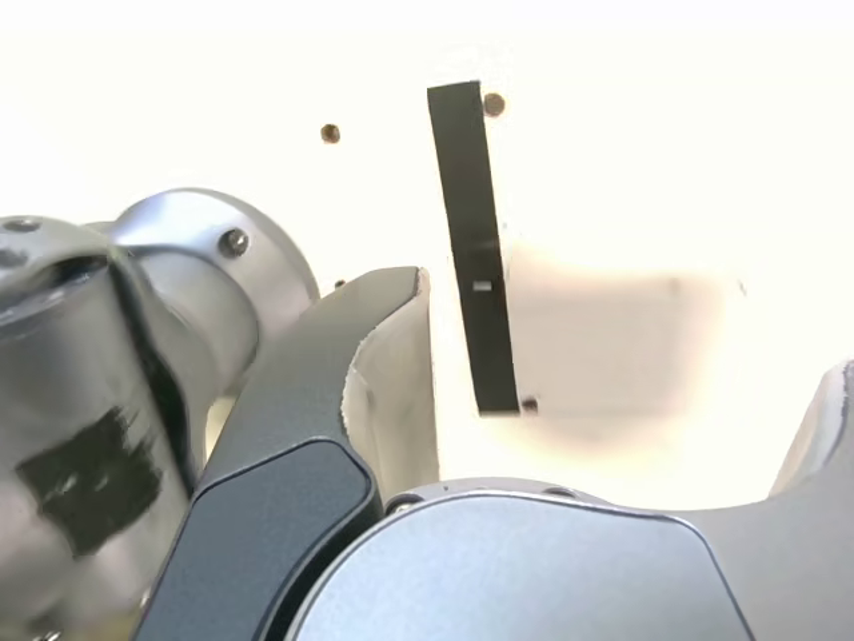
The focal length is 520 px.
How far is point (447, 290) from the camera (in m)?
0.229
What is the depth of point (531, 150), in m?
0.195
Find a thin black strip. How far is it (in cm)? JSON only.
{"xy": [455, 103], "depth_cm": 19.3}
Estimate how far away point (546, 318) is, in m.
0.227
